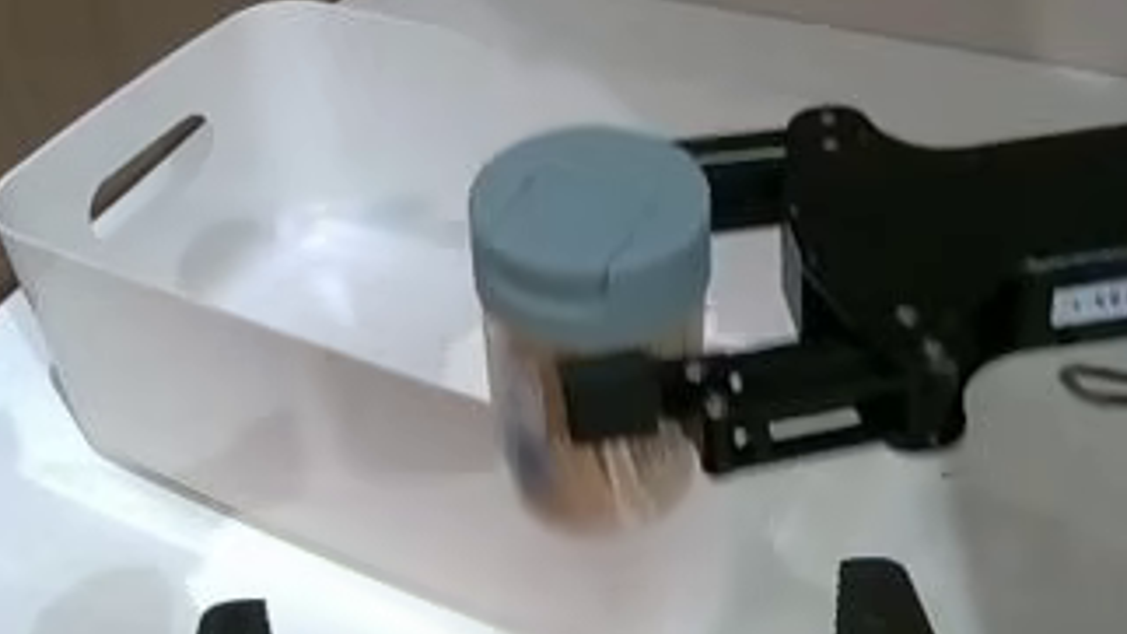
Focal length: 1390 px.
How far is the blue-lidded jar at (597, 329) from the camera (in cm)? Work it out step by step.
Real size ~ 4.3 cm
Opposite edges: (488, 329), (701, 329)
Apparent size = 701 - 488 = 213 px
Distance from the camera = focal length * real size / apparent size = 1390 * 4.3 / 213 = 28.1 cm
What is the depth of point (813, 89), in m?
0.776
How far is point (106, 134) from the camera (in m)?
0.556
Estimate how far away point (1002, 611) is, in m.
0.478
